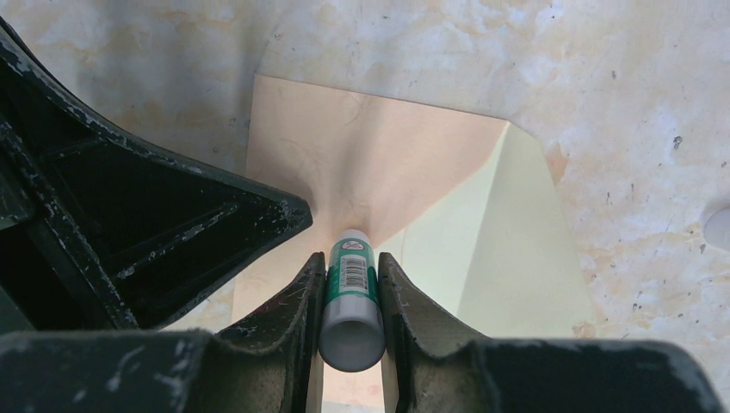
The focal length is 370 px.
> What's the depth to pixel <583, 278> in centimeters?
approx. 18.4 centimetres
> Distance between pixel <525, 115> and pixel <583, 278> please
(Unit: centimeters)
approx. 8.7 centimetres
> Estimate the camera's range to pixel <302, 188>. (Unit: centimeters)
approx. 17.2 centimetres
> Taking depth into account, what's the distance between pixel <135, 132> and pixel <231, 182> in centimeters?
approx. 6.4 centimetres
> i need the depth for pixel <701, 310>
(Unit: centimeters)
approx. 18.9 centimetres
